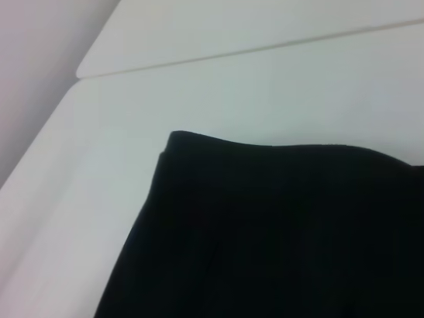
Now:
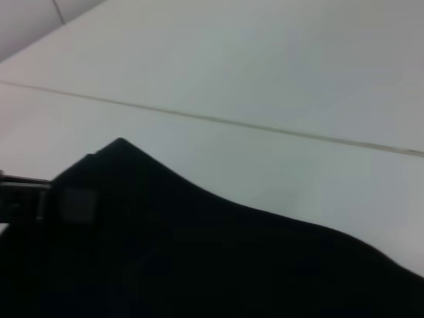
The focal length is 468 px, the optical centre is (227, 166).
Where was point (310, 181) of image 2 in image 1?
[416, 74]
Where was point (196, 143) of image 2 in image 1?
[287, 74]
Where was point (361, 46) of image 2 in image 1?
out of view
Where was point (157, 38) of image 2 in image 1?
out of view
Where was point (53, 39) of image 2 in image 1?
[121, 18]
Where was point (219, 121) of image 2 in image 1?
[302, 43]
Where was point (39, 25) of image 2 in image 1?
[104, 9]
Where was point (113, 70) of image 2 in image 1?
[184, 29]
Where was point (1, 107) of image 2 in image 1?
[103, 100]
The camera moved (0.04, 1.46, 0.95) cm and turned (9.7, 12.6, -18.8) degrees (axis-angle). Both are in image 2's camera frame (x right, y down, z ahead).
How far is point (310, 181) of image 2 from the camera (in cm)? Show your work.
In image 1: (416, 74)
Lens distortion: small
Without the rotation = (416, 74) rotated by (-9.7, -12.6, 18.8) degrees = (310, 201)
Shift in y = 201 − 181 = 20 px
Pixels from centre = 201 − 166 = 35 px
Depth = (focal length × move down − pixels from centre × move ahead) / shift = (468 × 1.46 − 35 × 0.95) / 20 = (683.28 − 33.25) / 20 = 650.03 / 20 = 32.5 cm
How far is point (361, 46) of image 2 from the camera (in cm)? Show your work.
In image 1: out of view, so can't triangulate
Estimated depth ≈ 46.4 cm
